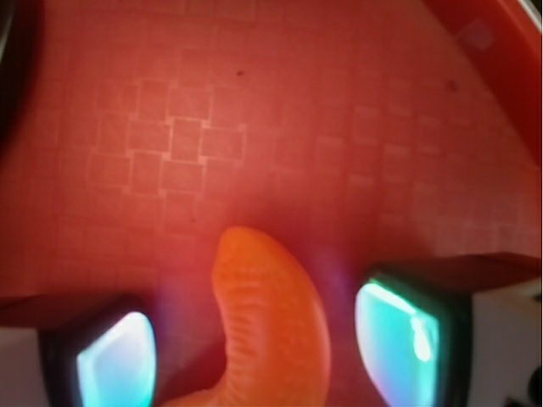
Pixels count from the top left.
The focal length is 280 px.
what is distance of point (498, 196) to the camera 6.7 cm.
Does point (260, 102) sit beyond the 4 cm mark from the camera? Yes or no? Yes.
How far off is point (308, 205) from whoever took this picture? 6.3 cm.
how far away is point (312, 153) from the camera in this shot 6.3 cm.
Can you tell how far point (257, 14) is from the camera? 6.3 cm.
Depth estimate for point (314, 249), please. 6.3 cm.
